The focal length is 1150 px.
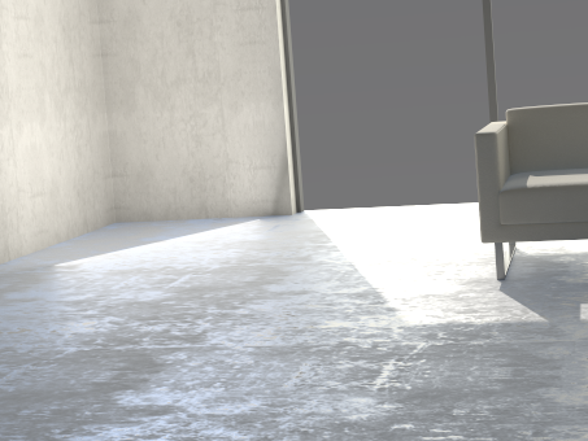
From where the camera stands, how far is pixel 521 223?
4.54 metres

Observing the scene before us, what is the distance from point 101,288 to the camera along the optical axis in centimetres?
512

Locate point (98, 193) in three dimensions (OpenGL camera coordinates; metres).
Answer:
(-1.24, 0.17, -7.30)

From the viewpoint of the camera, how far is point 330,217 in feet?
23.0

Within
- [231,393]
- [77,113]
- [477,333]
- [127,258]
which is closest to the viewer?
[231,393]

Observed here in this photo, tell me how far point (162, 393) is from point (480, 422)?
37.7 inches

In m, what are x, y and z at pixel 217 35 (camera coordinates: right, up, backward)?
(-0.48, 1.17, -7.20)

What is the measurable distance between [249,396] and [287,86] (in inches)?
167

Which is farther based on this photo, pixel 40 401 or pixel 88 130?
pixel 88 130

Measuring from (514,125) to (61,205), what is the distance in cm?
293

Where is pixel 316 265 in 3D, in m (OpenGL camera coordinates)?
(0.10, -0.20, -5.30)

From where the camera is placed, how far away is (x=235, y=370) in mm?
3514

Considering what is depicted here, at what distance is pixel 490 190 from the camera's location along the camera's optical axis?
4558 mm

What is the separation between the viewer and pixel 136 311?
453cm

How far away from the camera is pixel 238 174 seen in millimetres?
7298

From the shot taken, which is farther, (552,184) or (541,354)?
(552,184)

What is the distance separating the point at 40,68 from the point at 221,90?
119 centimetres

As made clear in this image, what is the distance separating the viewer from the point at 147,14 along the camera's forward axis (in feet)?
24.0

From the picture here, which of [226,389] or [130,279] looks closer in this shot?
[226,389]

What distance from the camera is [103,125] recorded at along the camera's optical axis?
24.3ft

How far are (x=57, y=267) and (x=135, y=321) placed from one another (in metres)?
1.58

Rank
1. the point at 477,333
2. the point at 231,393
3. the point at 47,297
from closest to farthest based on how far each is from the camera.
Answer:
the point at 231,393, the point at 477,333, the point at 47,297

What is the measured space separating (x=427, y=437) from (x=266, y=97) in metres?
4.64
